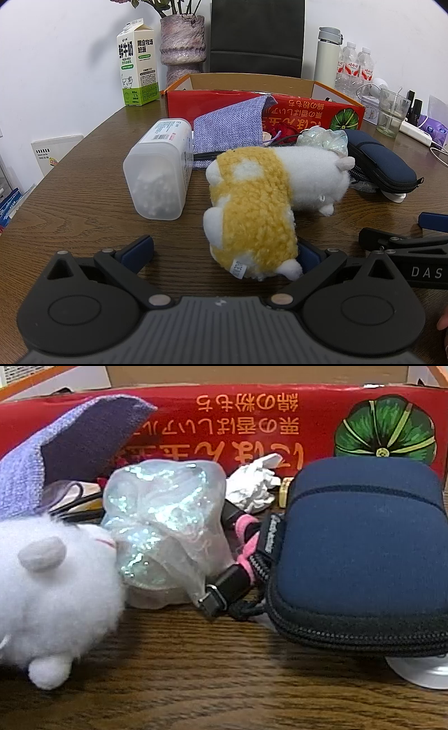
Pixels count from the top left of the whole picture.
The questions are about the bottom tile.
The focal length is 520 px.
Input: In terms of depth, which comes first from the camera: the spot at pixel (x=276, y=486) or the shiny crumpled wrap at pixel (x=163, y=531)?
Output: the shiny crumpled wrap at pixel (x=163, y=531)
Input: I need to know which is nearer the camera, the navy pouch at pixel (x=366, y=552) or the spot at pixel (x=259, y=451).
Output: the navy pouch at pixel (x=366, y=552)
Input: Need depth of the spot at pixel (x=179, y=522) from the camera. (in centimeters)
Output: 19.9 centimeters
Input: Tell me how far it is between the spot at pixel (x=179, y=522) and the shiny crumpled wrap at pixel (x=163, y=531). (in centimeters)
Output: 0.7 centimeters
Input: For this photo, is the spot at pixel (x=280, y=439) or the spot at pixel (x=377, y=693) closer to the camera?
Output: the spot at pixel (x=377, y=693)
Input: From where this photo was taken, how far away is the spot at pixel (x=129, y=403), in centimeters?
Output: 28.4 centimeters
